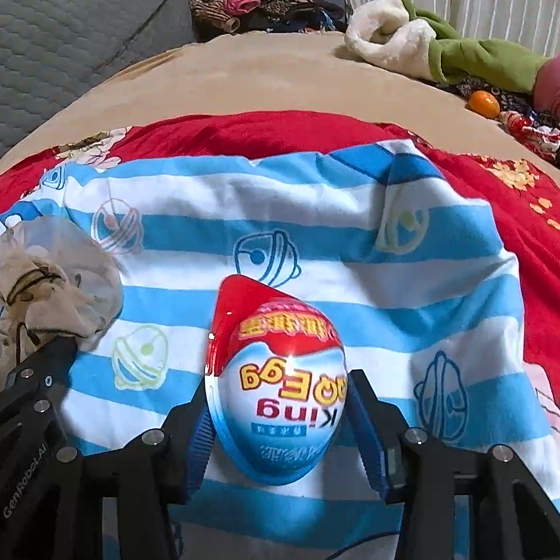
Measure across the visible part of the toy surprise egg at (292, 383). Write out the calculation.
Real size ≈ 4.7 cm
Edge pixels: (206, 374), (345, 390)
Size in pixels = √((345 - 206)² + (390 - 374)²) = 140 px
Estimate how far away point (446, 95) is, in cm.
44.9
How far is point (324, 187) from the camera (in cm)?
13.6
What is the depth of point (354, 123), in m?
0.202
